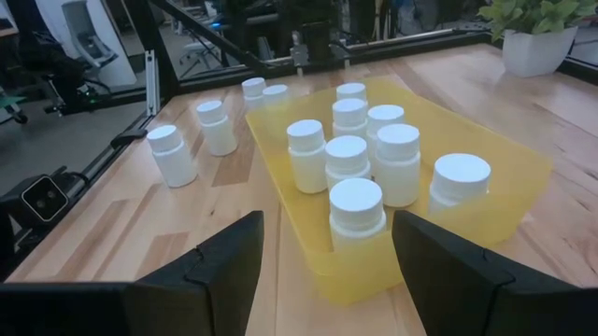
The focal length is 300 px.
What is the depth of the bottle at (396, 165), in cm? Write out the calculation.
Physical span ~ 3.9 cm
Endpoints: (375, 165), (420, 165)
Span in pixels = 420 - 375 = 45 px
Distance from the camera = focal length * physical span / span in pixels = 300 * 3.9 / 45 = 26.0 cm
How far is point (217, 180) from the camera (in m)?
0.382
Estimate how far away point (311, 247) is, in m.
0.268
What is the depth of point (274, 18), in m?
1.177
